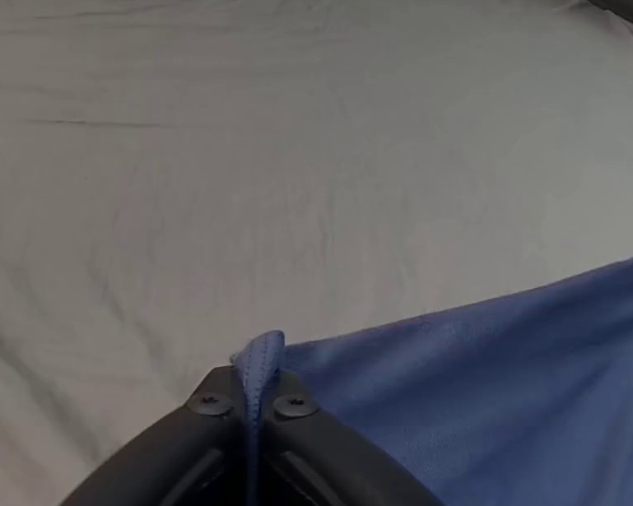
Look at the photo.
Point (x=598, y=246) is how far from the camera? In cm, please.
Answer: 31.3 cm
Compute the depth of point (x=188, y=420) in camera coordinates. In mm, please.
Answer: 88 mm
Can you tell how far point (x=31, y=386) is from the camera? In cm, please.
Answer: 18.9 cm
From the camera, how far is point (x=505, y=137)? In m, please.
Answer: 0.412 m
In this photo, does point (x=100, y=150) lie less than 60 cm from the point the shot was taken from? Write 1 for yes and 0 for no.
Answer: 1
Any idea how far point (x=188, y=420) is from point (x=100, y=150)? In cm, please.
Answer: 29.8 cm
